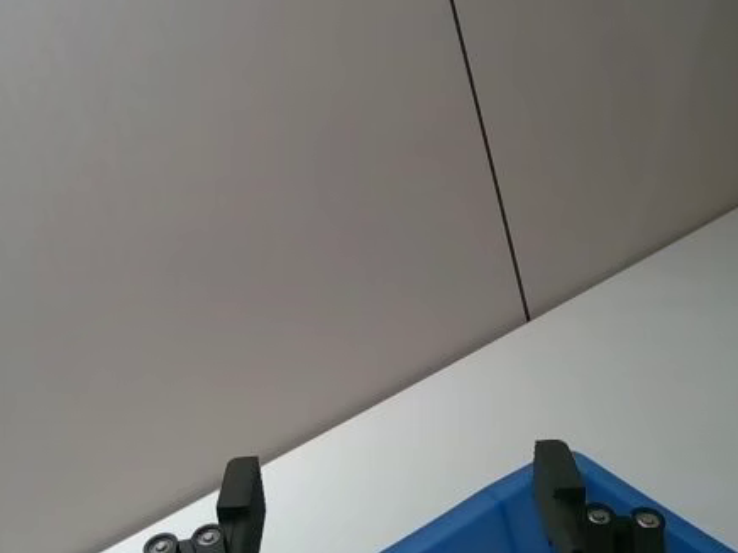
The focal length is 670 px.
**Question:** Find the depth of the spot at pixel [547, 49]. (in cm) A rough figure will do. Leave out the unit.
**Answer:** 60

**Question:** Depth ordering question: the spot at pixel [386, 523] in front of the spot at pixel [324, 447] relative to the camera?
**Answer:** yes

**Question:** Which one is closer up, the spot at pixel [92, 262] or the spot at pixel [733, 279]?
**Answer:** spot at pixel [92, 262]

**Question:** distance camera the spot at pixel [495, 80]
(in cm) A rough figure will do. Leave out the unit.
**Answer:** 58

